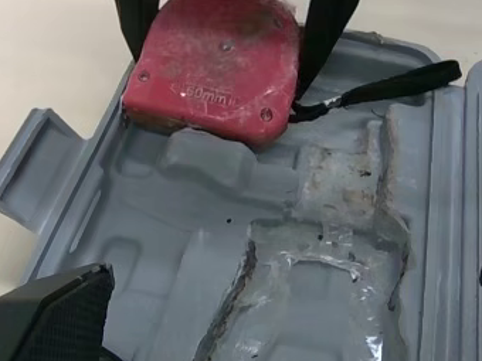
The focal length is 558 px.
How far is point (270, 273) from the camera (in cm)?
17.9
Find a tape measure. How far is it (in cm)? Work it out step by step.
Pixel: (217, 61)
Endpoints: (144, 41), (297, 76)
Size in the image = sqrt((297 - 144)^2 + (76 - 41)^2) = 157 px
Actual size: about 5.6 cm
Depth = focal length * actual size / size in the image = 558 * 5.6 / 157 = 19.9 cm
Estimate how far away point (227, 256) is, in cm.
18.0
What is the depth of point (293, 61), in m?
0.198
